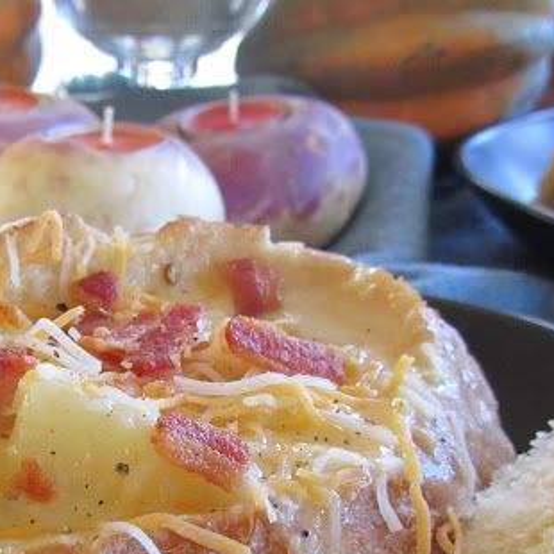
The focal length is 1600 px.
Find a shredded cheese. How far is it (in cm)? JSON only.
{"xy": [419, 508], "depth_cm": 23.0}
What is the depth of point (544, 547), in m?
0.235
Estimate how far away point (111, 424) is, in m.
0.218
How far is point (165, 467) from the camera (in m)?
0.217
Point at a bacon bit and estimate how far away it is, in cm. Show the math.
Position in the image: (142, 338)
Edges: (79, 344), (197, 331)
Size in the image = sqrt((197 - 79)^2 + (344 - 331)^2) = 119 px
Real size: about 1.8 cm
Distance from the camera = focal length * real size / size in the image = 1600 * 1.8 / 119 = 24.2 cm
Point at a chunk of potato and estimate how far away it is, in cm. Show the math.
Position in the image: (102, 451)
Edges: (18, 395), (215, 508)
Size in the image = sqrt((215 - 18)^2 + (508 - 395)^2) = 227 px
Real size: about 3.1 cm
Distance from the camera = focal length * real size / size in the image = 1600 * 3.1 / 227 = 21.9 cm
